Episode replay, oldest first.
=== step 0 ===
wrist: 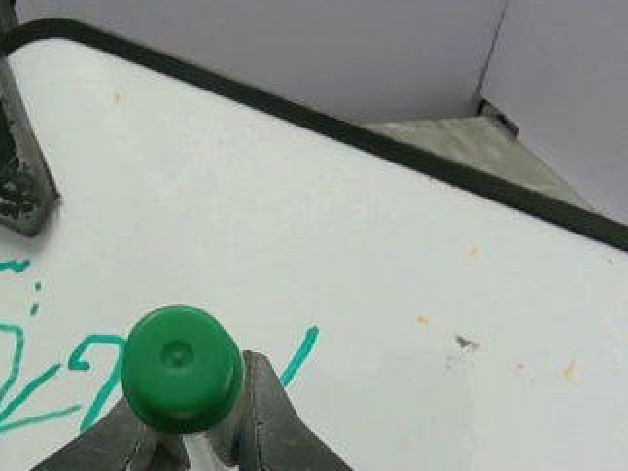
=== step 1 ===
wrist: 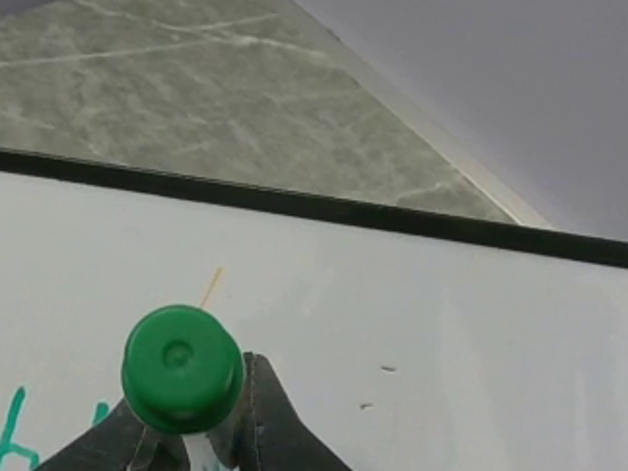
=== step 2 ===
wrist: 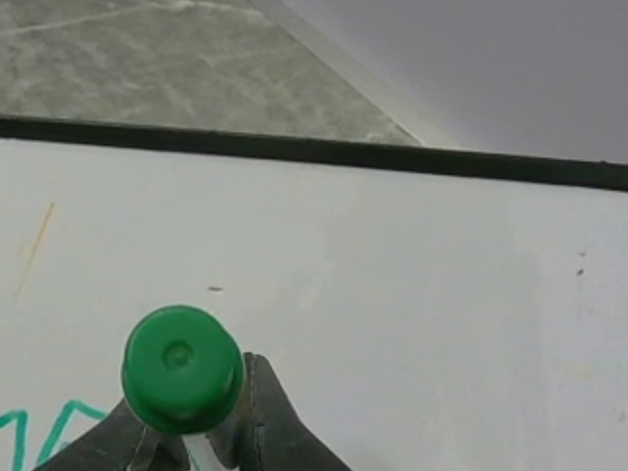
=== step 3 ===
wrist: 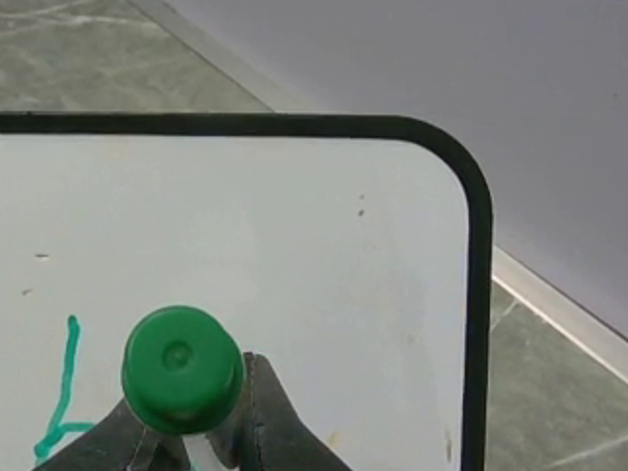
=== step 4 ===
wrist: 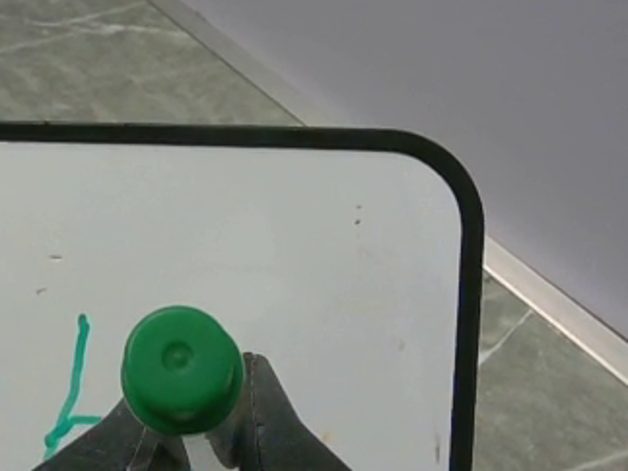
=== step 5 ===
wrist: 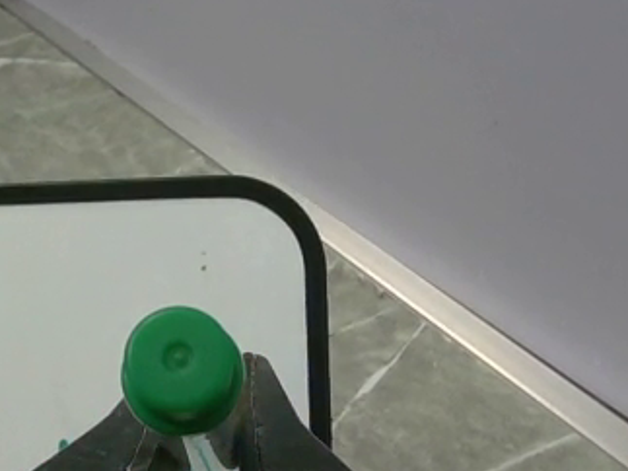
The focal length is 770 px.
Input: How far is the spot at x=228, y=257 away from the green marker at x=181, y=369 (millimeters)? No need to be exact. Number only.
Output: 112
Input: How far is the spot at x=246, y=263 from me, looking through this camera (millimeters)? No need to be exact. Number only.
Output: 204
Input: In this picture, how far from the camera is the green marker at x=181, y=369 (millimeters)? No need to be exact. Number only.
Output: 92
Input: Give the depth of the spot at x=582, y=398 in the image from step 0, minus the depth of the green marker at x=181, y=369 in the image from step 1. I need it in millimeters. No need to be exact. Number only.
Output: 84
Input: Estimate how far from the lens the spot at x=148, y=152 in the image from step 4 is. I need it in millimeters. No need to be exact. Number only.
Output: 214
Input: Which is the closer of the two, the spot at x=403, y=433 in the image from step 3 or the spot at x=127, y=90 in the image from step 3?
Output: spot at x=403, y=433 in the image from step 3
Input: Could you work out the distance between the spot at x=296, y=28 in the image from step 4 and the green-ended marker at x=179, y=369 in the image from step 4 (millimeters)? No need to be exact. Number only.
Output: 479
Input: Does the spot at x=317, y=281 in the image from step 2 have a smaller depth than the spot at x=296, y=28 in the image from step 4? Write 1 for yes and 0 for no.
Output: 1
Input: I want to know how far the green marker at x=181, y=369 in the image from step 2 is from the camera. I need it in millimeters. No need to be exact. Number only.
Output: 93
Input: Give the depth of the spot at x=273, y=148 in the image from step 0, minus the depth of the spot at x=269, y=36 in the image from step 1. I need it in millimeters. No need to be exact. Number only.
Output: -407
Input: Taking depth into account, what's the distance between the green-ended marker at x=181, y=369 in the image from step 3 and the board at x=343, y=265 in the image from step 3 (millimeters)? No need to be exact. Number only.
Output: 108
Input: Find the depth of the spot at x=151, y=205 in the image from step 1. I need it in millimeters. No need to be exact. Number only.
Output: 197
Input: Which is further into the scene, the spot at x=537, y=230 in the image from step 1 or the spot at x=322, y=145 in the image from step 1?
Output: spot at x=322, y=145 in the image from step 1
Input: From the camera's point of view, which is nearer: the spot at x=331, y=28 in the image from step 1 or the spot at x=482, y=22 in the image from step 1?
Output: spot at x=482, y=22 in the image from step 1
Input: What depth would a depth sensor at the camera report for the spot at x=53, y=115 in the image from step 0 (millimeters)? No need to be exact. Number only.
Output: 210
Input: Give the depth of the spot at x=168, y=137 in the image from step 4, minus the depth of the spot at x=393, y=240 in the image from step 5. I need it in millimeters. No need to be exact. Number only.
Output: -250
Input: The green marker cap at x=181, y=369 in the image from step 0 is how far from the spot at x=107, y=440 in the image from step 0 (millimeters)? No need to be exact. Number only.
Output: 16
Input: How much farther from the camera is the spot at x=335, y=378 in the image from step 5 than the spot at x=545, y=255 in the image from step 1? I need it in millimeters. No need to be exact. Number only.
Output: 204
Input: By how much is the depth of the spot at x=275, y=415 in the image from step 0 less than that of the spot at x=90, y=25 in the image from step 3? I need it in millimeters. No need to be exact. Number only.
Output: 480
